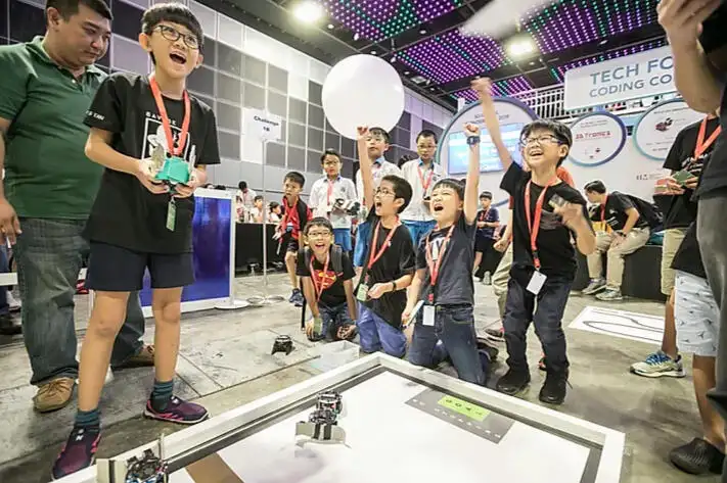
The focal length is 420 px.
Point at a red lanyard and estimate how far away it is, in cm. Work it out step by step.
Pixel: (536, 219)
Endpoints: (532, 181), (535, 269)
Size in pixels = √((535 - 532)² + (269 - 181)²) = 88 px
Physical size ≈ 35.5 cm
Distance = focal length × physical size / size in pixels = 420 × 35.5 / 88 = 169.4 cm
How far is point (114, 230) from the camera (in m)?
1.250
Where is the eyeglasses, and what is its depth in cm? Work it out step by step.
Pixel: (177, 35)
Endpoints: (155, 28), (198, 44)
Size in pixels = √((198 - 155)² + (44 - 28)²) = 46 px
Physical size ≈ 13.9 cm
Distance = focal length × physical size / size in pixels = 420 × 13.9 / 46 = 126.9 cm
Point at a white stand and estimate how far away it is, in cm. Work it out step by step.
Pixel: (266, 296)
Endpoints: (262, 137), (266, 304)
Size in pixels = √((266 - 262)² + (304 - 137)²) = 167 px
Physical size ≈ 136.3 cm
Distance = focal length × physical size / size in pixels = 420 × 136.3 / 167 = 342.8 cm
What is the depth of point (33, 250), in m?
1.481
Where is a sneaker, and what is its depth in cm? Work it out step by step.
Pixel: (178, 412)
Endpoints: (144, 409), (209, 414)
Size in pixels = √((209 - 144)² + (414 - 409)²) = 65 px
Physical size ≈ 22.2 cm
Distance = focal length × physical size / size in pixels = 420 × 22.2 / 65 = 143.4 cm
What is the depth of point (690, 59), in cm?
80.4
